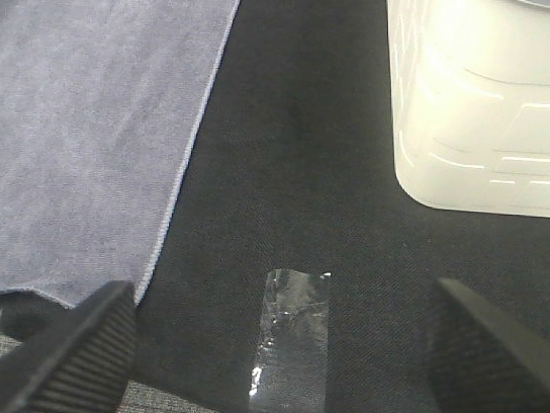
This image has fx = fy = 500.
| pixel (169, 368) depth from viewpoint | 12.8 inches |
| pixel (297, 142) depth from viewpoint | 16.2 inches |
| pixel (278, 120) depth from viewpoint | 16.6 inches |
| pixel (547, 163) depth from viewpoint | 12.4 inches |
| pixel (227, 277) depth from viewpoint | 13.9 inches |
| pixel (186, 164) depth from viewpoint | 15.8 inches |
